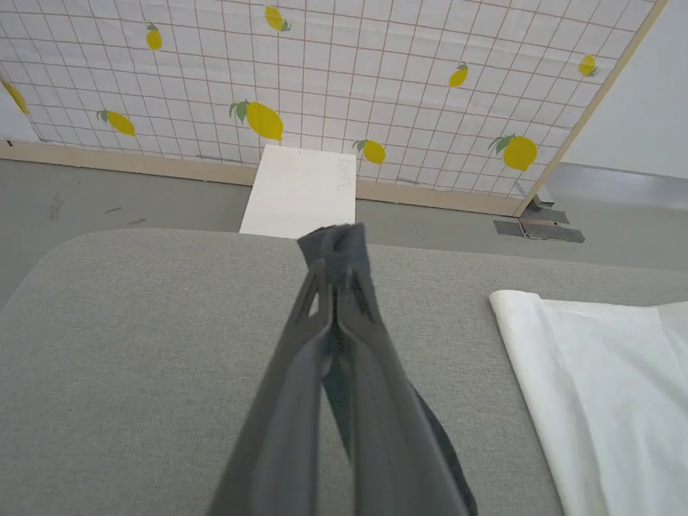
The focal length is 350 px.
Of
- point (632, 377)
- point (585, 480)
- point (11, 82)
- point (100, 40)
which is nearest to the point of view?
point (585, 480)

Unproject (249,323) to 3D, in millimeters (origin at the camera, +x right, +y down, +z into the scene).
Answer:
(-87, 60, 323)

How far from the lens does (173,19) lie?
62.2 cm

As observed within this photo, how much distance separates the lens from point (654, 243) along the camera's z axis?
3.358 ft

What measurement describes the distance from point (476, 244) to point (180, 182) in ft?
2.649

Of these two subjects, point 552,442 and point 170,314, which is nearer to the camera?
point 552,442

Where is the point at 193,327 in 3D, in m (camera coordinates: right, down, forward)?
(-0.138, 0.063, 0.316)

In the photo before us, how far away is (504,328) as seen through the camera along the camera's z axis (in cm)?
34.6

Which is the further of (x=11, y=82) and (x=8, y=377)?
(x=11, y=82)

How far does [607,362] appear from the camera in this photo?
34.0 cm

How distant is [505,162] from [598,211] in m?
0.436

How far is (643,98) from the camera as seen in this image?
898 millimetres

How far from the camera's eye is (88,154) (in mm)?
880

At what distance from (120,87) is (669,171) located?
60.08 inches

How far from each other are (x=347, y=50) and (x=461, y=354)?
60.3 cm

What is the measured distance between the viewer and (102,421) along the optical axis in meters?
0.260

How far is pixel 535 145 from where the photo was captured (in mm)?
826

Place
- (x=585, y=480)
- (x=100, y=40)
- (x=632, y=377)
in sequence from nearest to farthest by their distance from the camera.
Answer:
1. (x=585, y=480)
2. (x=632, y=377)
3. (x=100, y=40)

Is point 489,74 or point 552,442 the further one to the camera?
point 489,74

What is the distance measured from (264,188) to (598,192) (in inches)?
41.30

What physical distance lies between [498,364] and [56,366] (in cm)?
38.6

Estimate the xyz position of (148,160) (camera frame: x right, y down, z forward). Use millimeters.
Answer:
(-518, -260, 892)

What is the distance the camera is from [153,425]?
262 mm
